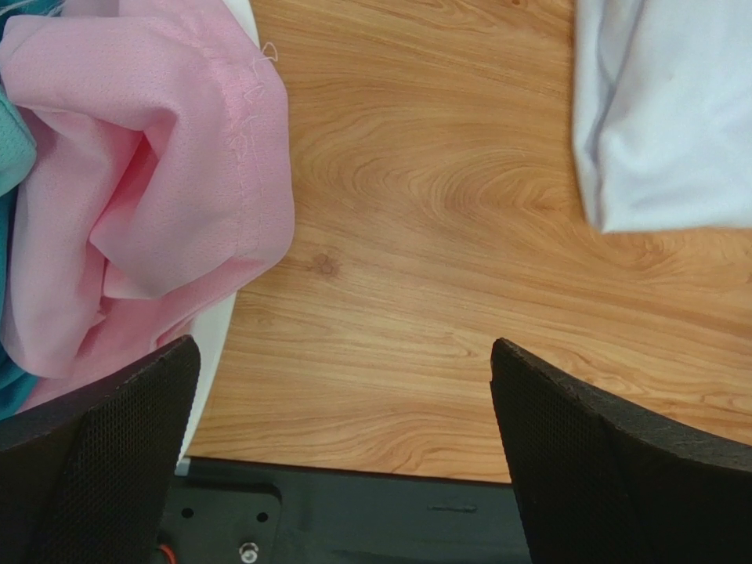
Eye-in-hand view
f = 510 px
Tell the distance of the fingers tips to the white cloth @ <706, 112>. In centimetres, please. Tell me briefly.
Measured from the fingertips, the white cloth @ <706, 112> is 26.4 centimetres away.
